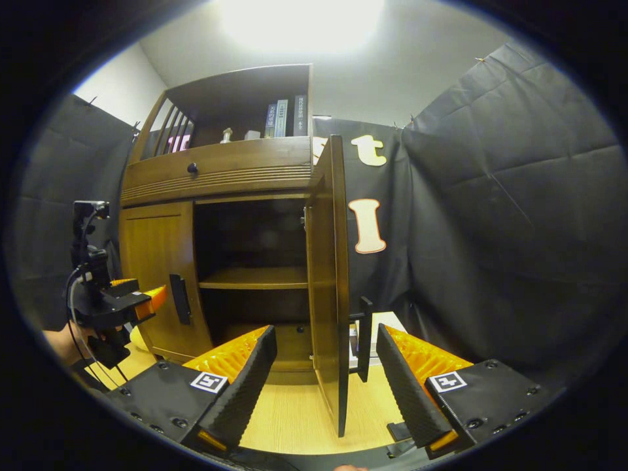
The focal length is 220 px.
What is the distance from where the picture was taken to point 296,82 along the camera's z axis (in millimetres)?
585

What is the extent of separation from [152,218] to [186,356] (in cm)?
42.9

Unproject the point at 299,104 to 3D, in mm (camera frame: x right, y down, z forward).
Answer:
(-57, -514, 593)

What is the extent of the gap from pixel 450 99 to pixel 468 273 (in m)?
0.895

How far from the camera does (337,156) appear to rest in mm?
164

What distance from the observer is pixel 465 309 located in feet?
2.016

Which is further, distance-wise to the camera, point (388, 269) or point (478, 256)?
point (388, 269)

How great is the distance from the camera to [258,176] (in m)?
0.438

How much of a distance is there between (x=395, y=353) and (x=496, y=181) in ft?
2.456

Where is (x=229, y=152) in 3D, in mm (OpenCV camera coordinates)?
(-205, -225, 440)

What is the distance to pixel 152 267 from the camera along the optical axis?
1.363 feet

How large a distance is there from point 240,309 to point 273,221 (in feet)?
1.517

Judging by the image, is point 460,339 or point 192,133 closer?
point 460,339

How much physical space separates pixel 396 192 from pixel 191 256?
3.538 feet

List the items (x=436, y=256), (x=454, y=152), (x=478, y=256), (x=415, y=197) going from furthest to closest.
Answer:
1. (x=415, y=197)
2. (x=436, y=256)
3. (x=454, y=152)
4. (x=478, y=256)

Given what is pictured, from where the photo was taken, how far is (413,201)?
1067 mm

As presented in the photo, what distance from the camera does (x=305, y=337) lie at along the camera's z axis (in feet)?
2.240

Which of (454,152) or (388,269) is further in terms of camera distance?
(388,269)

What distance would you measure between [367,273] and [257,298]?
580 mm

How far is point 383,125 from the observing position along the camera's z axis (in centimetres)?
125.7

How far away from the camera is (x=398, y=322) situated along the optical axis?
0.666m

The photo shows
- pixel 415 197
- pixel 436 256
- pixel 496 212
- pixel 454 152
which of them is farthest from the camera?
pixel 415 197

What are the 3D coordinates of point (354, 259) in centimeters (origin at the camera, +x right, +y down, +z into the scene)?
(20.9, 13.9, 105.2)
